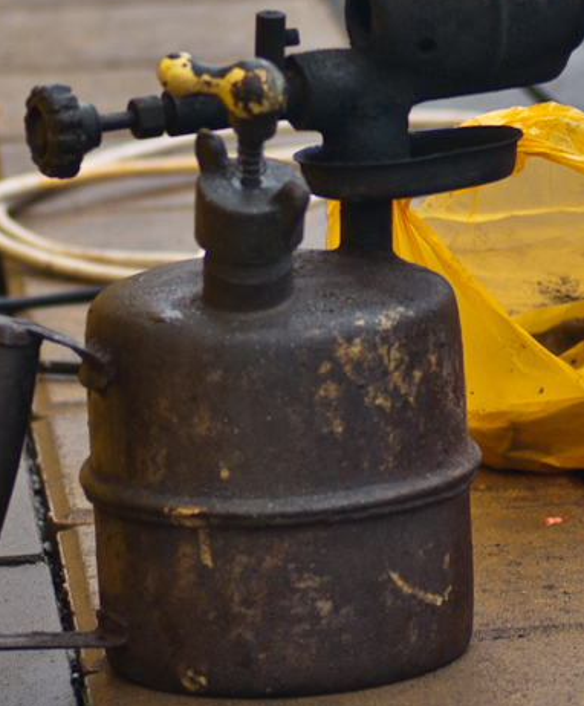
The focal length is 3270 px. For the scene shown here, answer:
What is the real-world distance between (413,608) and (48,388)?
138cm

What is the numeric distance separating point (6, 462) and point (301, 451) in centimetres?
27

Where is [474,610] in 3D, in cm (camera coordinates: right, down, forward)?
(18, 26, 329)

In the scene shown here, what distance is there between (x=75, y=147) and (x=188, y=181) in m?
2.74

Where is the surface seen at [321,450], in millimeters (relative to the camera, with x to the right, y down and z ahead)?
(26, 84, 2841)

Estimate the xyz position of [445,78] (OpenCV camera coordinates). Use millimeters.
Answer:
(138, -247, 2940)

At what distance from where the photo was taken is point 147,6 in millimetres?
6842

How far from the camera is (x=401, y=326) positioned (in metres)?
2.87

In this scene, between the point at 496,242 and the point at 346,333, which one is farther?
the point at 496,242

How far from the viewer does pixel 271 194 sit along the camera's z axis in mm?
2817

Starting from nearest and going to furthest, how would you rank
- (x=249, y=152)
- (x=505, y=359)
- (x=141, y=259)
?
(x=249, y=152) < (x=505, y=359) < (x=141, y=259)

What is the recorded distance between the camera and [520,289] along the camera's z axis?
12.8 feet

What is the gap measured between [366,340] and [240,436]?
0.45 ft

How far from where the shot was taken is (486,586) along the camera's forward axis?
3403 millimetres

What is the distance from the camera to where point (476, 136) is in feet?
10.1

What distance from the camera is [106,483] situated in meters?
2.96

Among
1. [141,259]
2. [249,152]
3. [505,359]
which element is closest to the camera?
[249,152]

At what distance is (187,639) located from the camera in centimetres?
295

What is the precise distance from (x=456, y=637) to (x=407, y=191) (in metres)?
0.43

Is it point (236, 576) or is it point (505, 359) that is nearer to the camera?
point (236, 576)

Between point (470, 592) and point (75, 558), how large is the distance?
0.55 m

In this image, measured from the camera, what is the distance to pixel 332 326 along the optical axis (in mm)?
2823
